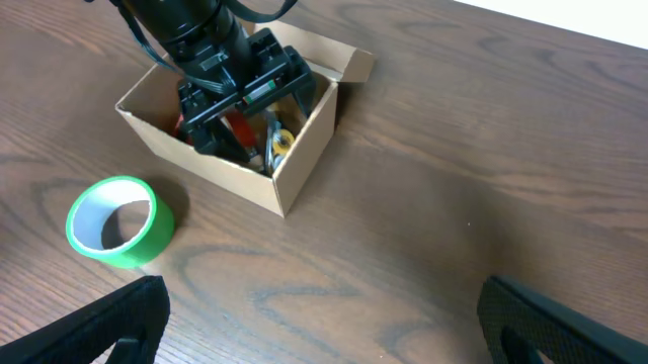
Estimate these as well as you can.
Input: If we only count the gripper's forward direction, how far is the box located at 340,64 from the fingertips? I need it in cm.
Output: 32.2cm
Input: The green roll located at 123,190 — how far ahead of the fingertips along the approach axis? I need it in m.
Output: 0.257m
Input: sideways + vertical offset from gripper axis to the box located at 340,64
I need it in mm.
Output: right 20mm, up 37mm
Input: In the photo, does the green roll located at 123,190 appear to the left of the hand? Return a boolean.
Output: true
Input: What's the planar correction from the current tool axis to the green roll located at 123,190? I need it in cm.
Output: left 22.5cm, down 9.2cm
